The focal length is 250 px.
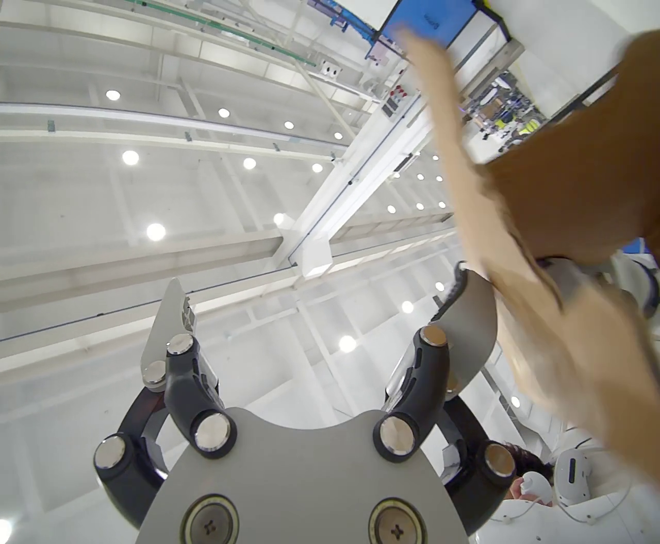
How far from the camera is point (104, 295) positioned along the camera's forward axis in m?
3.172

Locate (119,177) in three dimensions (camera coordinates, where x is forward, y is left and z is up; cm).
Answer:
(360.1, 284.7, 129.4)

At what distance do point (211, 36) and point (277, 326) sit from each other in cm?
488.9

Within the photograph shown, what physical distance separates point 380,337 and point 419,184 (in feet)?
13.995

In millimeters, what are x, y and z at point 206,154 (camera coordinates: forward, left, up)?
(4346, 1879, 1951)

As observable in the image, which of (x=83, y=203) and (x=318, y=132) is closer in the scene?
(x=83, y=203)

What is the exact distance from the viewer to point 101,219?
127.47 inches

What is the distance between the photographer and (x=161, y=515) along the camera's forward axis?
4.5cm

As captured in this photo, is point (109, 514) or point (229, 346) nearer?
point (109, 514)

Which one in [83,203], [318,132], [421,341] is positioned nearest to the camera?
[421,341]

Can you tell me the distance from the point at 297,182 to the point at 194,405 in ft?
17.665

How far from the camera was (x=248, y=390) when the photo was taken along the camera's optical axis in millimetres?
3489

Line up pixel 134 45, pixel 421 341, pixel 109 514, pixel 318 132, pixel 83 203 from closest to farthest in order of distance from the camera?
1. pixel 421 341
2. pixel 109 514
3. pixel 83 203
4. pixel 134 45
5. pixel 318 132

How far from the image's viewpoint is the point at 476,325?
88 mm

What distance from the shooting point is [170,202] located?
12.752ft

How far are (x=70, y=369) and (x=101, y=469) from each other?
4.031 m

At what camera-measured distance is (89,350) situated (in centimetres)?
290.3

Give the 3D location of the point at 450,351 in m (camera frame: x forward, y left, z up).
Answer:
(0.086, -0.049, -0.031)

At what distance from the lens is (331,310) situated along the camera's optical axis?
4.508 m

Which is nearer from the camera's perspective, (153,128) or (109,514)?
(109,514)

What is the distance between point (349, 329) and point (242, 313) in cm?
183.0

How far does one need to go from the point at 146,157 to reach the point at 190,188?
763 mm

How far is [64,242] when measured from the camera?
2918 mm
